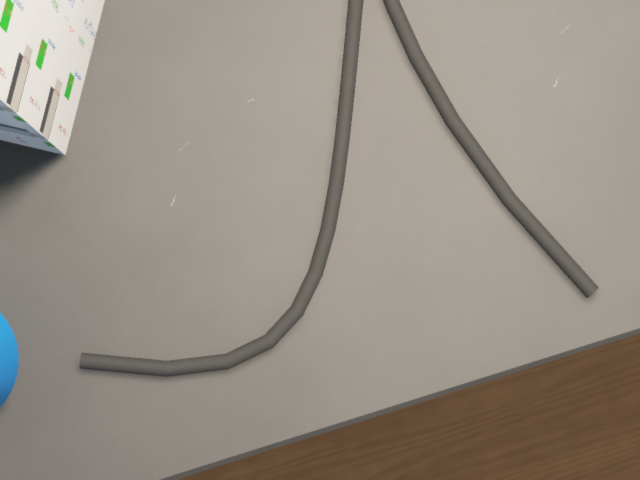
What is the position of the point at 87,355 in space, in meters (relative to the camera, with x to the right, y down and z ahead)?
(-0.088, 0.044, 0.547)

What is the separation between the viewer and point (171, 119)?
0.561 meters

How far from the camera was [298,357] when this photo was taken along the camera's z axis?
552mm

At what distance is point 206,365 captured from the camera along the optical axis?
546 millimetres

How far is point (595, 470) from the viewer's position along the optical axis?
1188 mm

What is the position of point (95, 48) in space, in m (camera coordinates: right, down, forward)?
(-0.087, -0.075, 0.563)

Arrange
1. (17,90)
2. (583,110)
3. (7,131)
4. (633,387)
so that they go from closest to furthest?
(17,90) → (7,131) → (583,110) → (633,387)

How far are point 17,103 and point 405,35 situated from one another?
0.533ft

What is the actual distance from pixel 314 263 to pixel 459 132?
7.5cm

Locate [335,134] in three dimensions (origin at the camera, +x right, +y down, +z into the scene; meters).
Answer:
(0.006, -0.041, 0.556)

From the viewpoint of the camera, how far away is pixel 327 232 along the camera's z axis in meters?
0.551

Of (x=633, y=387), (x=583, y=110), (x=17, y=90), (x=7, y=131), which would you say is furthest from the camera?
(x=633, y=387)

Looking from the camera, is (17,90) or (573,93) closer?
(17,90)

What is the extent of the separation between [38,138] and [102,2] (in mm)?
68

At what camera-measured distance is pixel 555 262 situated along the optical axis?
1.812 feet

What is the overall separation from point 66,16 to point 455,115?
0.498 ft

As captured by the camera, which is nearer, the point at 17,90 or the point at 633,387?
the point at 17,90

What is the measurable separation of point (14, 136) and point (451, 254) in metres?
0.171

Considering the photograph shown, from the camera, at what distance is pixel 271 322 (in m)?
0.553

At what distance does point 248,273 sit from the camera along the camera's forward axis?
55.5 cm

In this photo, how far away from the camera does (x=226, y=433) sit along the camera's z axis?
0.550 metres

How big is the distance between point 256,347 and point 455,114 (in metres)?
0.117
